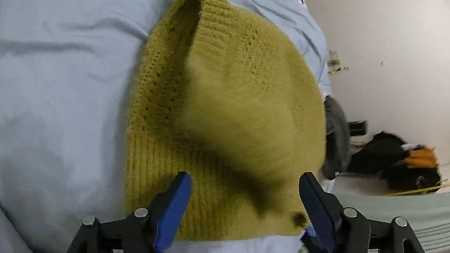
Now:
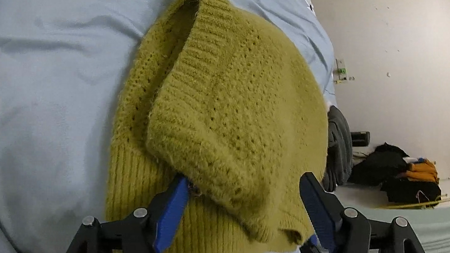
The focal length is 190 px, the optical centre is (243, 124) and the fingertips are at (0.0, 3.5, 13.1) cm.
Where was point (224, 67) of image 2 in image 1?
[230, 60]
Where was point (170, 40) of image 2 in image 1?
[175, 39]
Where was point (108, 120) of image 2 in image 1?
[121, 114]
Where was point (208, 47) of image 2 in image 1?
[215, 42]
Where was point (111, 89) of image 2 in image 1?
[121, 86]
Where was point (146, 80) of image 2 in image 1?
[155, 74]
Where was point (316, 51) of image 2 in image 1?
[309, 43]
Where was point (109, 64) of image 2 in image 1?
[118, 63]
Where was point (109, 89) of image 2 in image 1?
[119, 86]
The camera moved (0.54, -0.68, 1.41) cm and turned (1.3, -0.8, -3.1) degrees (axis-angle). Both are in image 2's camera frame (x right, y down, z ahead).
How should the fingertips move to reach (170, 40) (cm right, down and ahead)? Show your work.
In image 1: (175, 39)
Lens distortion: large, but it mostly cancels out here
Corrected for the turn = (175, 39) rotated by (-1.3, 0.8, 3.1) degrees = (183, 41)
Shift in x = 183 - 170 = 13 px
Pixels from centre = 183 - 243 = -60 px
Depth = (focal length · move right - pixels from centre · move ahead) / shift = (190 · 0.54 - (-60) · 1.41) / 13 = (102.6 - (-84.6)) / 13 = 187.2 / 13 = 14.4 cm
Right of the camera ≈ -6.3 cm
Down from the camera ≈ -7.2 cm
From the fingertips = (right, down, depth) - fingertips = (-6.3, -7.2, 14.4) - (0.0, 3.5, 13.1) = (-6.3, -10.7, 1.3) cm
Would closing now pinch that exact spot? no
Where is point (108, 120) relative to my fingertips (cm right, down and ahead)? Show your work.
In image 1: (121, 114)
Lens distortion: too large to triangulate
Depth by eye ≈ 11.7 cm
Right of the camera ≈ -10.3 cm
Down from the camera ≈ -0.3 cm
From the fingertips = (right, down, depth) - fingertips = (-10.3, -0.3, 11.7) - (0.0, 3.5, 13.1) = (-10.3, -3.8, -1.4) cm
Would closing now pinch that exact spot? no
